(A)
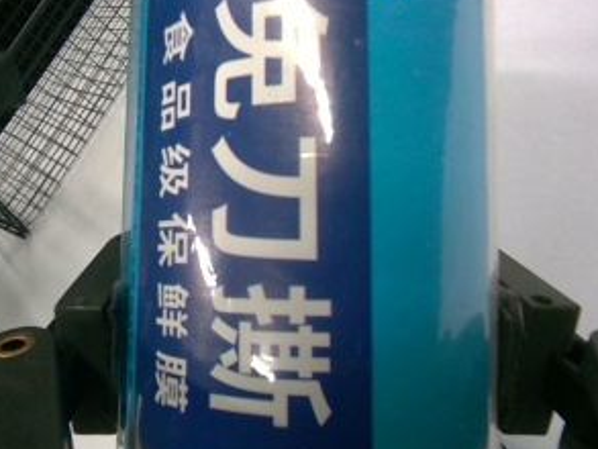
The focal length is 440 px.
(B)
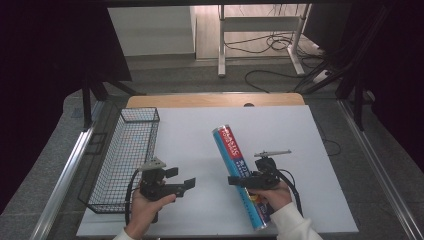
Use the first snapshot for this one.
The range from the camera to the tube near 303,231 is five centimetres.
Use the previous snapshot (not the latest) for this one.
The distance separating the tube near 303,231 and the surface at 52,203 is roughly thirty-three centimetres.
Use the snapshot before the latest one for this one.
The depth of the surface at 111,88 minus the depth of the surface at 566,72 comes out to sixteen centimetres.
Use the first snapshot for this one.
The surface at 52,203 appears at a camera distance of thirty-two centimetres.
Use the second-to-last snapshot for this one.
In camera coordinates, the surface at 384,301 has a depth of five centimetres.
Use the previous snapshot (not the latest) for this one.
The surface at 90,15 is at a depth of forty-one centimetres.
